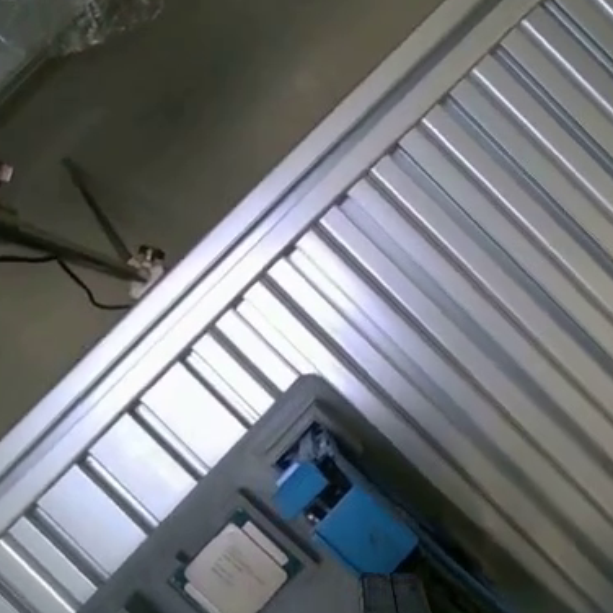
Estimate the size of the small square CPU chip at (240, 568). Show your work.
Actual span ≈ 5.0 cm
Edges: (202, 610), (269, 538)
Apparent span = √((269 - 202)² + (610 - 538)²) = 98 px
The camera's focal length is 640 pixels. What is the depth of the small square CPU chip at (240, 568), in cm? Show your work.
Distance = focal length × actual span / apparent span = 640 × 5.0 / 98 = 32.7 cm
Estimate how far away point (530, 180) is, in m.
0.353
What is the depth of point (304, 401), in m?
0.341
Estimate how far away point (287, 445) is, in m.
0.305
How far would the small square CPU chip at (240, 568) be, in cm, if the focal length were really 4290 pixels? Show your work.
Distance = focal length × actual span / apparent span = 4290 × 5.0 / 98 = 218.9 cm
